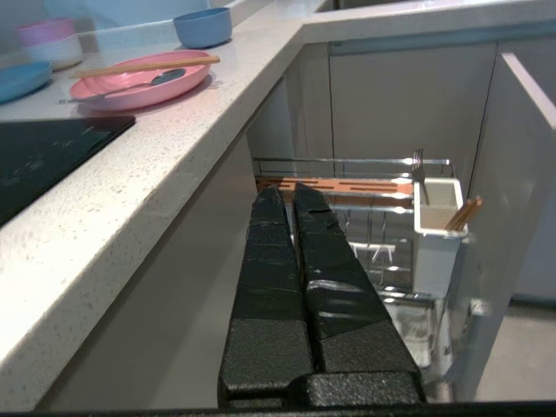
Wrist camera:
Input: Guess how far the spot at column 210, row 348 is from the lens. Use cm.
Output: The distance between the lens and the spot at column 210, row 348 is 44.3 cm.
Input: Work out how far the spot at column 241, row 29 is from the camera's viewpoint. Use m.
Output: Relative to the camera, the spot at column 241, row 29 sits at a depth of 0.808 m.
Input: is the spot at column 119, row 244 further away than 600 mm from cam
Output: No
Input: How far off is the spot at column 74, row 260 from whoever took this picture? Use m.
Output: The spot at column 74, row 260 sits 0.228 m from the camera.
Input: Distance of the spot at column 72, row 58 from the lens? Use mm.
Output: Relative to the camera, the spot at column 72, row 58 sits at a depth of 779 mm.
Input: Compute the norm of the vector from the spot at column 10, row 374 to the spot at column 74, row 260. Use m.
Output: In the real scene, the spot at column 10, row 374 and the spot at column 74, row 260 are separated by 0.072 m, point to point.
